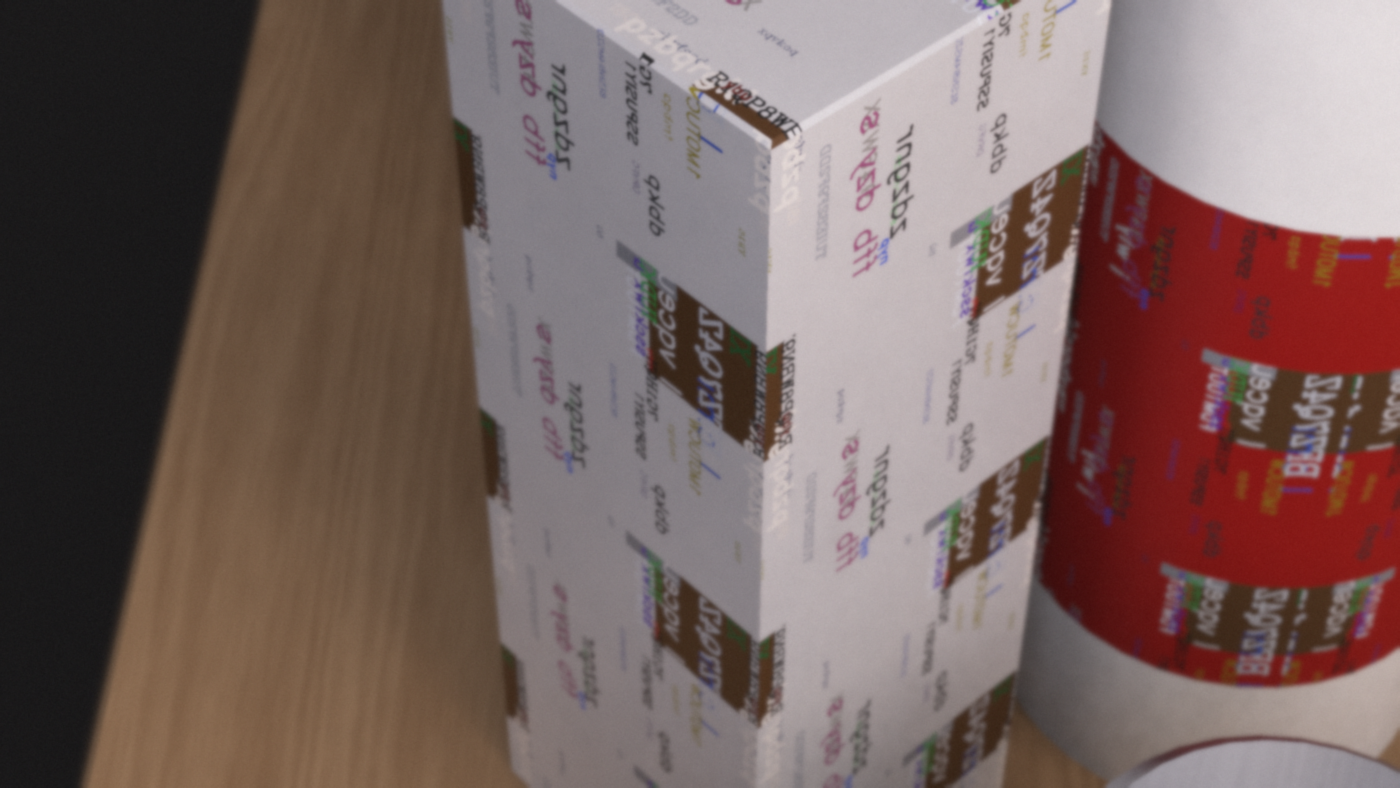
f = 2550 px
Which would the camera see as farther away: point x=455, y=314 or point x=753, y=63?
point x=455, y=314
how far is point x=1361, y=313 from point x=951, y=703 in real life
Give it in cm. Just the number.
11.0
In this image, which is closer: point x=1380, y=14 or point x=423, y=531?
point x=1380, y=14
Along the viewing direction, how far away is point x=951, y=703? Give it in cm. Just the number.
47.3
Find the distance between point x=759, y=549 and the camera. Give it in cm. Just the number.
39.2
